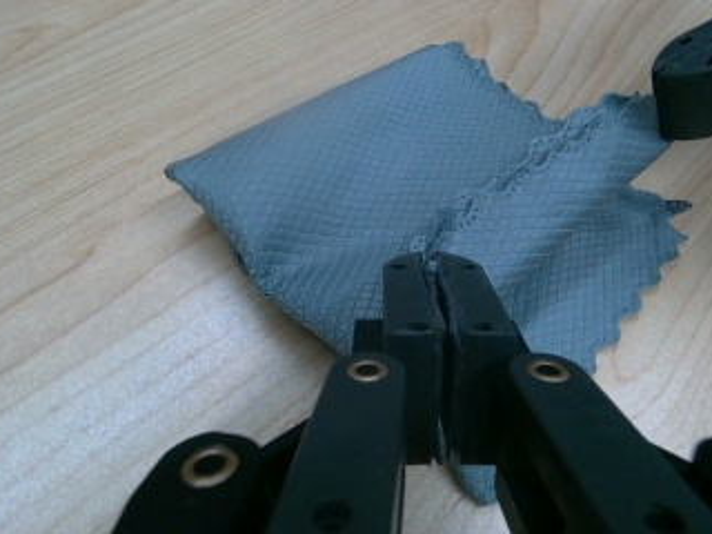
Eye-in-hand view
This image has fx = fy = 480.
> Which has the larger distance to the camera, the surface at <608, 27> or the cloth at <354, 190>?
Looks like the surface at <608, 27>.
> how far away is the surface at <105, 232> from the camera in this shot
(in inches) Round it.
Maybe 5 in.
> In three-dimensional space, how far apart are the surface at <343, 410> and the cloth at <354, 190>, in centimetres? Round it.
Best guess: 8 cm.
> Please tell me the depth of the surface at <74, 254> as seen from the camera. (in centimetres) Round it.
That's 13 cm.
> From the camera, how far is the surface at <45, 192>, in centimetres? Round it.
It's roughly 14 cm from the lens.
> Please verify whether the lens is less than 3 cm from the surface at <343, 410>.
no
